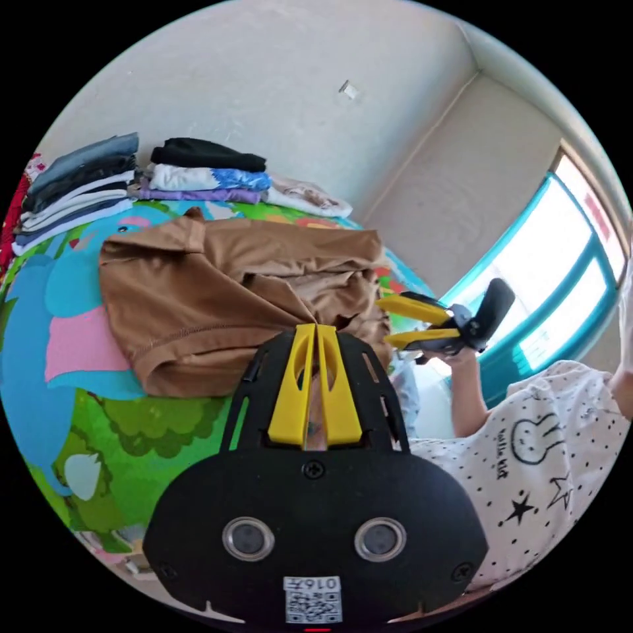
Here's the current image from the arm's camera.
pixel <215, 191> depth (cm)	46.0
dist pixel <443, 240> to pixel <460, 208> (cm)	36.8
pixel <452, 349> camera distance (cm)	22.2
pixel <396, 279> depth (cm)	68.6
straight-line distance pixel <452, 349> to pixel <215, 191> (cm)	73.8
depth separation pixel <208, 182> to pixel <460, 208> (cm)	79.1
